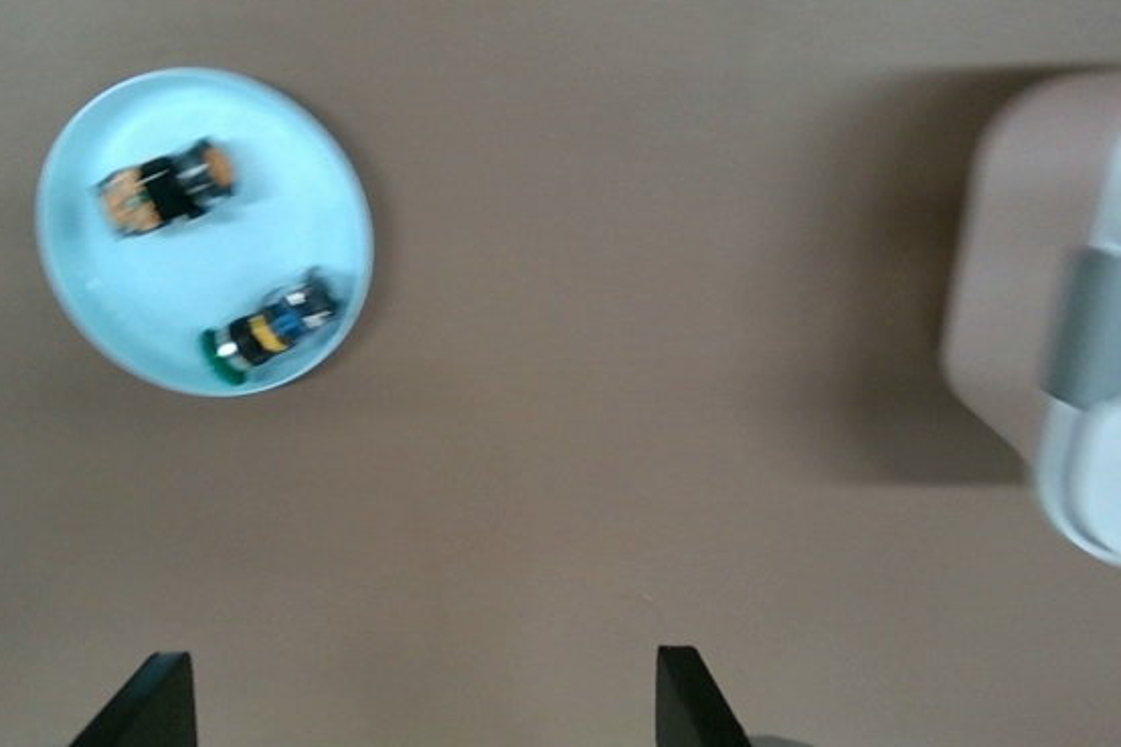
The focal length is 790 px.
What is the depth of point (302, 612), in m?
0.550
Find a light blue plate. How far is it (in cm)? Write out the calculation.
Location: (142, 296)
Edge pixels: (39, 232), (371, 232)
Size in pixels = 371 - 39 = 332 px
True size ≈ 18.7 cm
Depth = focal length × true size / size in pixels = 790 × 18.7 / 332 = 44.5 cm
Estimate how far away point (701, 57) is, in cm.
42.2
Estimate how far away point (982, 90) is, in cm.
42.6
